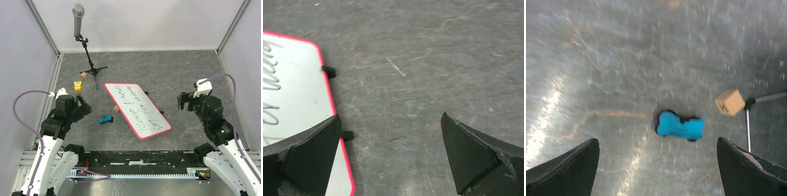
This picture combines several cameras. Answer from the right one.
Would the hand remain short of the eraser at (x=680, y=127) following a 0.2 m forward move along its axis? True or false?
false
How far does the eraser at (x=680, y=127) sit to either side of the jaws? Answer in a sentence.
To line the gripper up with the eraser at (x=680, y=127), it needs to move 0.033 m right.
